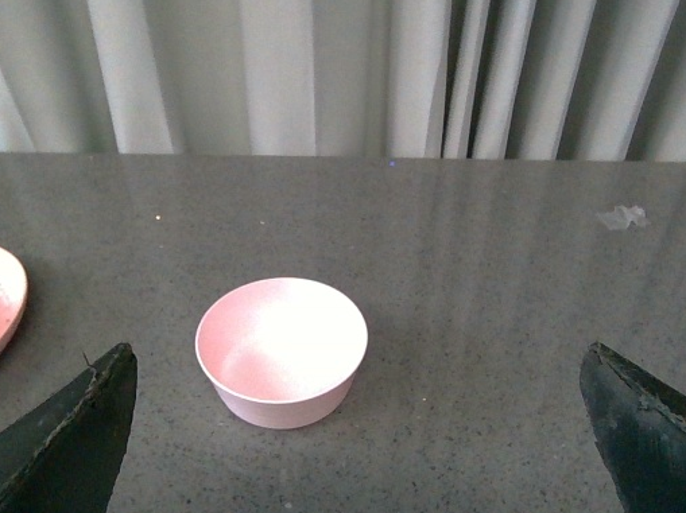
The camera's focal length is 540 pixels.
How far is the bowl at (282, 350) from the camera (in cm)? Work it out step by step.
Actual size ≈ 12.1 cm
Edge pixels: (245, 285), (329, 414)
Size in the image = √((329 − 245)² + (414 − 285)²) = 154 px
Depth = focal length × actual size / size in the image = 540 × 12.1 / 154 = 42.4 cm
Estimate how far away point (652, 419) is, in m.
0.08
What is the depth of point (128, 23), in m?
0.65
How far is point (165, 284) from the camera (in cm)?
50.2
